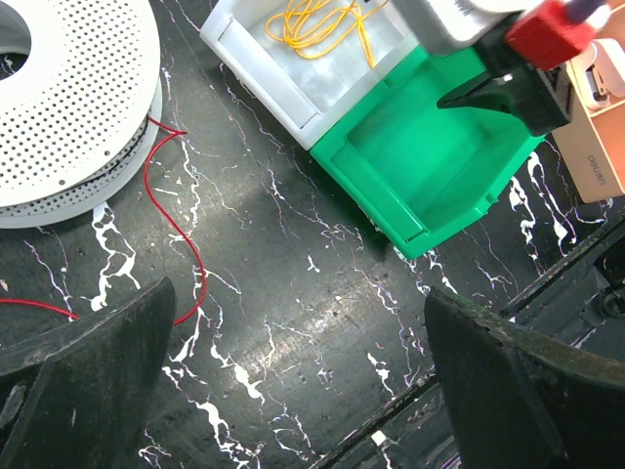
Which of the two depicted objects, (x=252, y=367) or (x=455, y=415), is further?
(x=252, y=367)

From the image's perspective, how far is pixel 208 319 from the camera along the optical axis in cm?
31.4

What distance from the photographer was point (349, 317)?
1.144 feet

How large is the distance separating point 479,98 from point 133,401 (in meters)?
0.242

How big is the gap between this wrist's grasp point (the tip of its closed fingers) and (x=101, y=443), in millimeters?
75

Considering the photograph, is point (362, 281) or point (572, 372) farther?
point (362, 281)

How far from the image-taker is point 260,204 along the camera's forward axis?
339 millimetres

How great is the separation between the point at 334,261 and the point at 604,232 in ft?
1.025

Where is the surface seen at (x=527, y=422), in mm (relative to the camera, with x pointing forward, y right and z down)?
(81, 41, 36)

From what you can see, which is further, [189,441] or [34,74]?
[189,441]

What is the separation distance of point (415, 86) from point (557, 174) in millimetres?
181

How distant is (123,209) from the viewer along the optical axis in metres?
0.306

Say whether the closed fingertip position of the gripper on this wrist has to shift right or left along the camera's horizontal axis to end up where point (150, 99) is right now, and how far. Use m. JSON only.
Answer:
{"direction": "left", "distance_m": 0.094}

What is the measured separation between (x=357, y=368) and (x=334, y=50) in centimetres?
27.7

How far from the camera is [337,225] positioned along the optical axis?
357mm

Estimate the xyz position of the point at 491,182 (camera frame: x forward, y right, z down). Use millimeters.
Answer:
(320, 134, -39)

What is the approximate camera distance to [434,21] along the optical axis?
0.464 ft

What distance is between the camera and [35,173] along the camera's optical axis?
233 millimetres

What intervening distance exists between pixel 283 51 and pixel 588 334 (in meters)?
0.400

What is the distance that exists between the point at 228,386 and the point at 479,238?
0.262 meters

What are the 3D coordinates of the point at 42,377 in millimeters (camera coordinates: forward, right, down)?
(73, -48, 26)

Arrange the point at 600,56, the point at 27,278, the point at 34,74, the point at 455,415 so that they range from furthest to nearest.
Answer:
the point at 600,56, the point at 27,278, the point at 34,74, the point at 455,415

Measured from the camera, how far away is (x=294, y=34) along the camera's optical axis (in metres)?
0.367

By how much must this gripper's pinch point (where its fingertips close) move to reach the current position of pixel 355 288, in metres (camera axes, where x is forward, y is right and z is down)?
(0.205, 0.042, 0.026)

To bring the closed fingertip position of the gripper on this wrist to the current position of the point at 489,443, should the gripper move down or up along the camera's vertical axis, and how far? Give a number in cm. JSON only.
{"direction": "down", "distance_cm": 2.9}

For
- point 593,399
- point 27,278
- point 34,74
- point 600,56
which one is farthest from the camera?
point 600,56

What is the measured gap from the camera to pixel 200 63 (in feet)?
1.118
